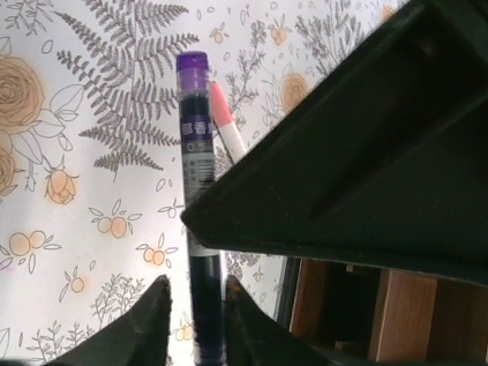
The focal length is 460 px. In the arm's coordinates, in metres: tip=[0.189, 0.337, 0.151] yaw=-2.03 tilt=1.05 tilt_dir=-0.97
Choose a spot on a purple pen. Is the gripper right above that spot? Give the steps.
Purple pen: pixel (193, 71)
Spot straight below the gripper: (40, 257)
Offset right in the image ≈ -0.018 m, after correcting for the viewing angle (in raw pixels, the point is right of the landing spot)
Offset up in the image ≈ 0.061 m
Image right, in the arm's axes = (cos(yaw), sin(yaw)) = (cos(-2.03), sin(-2.03)) = (-0.443, -0.896)
Image up, in the arm's axes = (-sin(yaw), cos(yaw)) = (0.896, -0.443)
Move = offset right × image right + offset up × image up = -0.018 × (-0.443, -0.896) + 0.061 × (0.896, -0.443) = (0.063, -0.011) m
Target = tip + move = (0.189, 0.337) + (0.063, -0.011) = (0.252, 0.326) m
Distance to move = √(0.063² + (-0.011)²) = 0.064 m
Lined up (within 0.02 m)? 0.064 ≥ 0.02, so no
